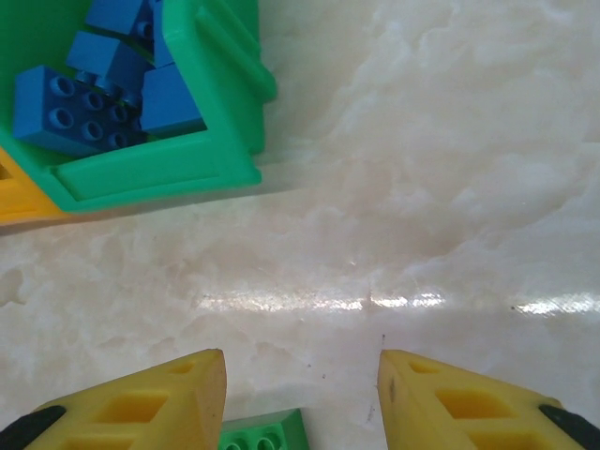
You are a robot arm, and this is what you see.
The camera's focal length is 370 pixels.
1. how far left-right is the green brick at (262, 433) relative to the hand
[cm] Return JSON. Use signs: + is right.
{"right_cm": -1.6}
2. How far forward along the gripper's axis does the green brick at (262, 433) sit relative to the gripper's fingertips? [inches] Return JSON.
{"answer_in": 1.3}
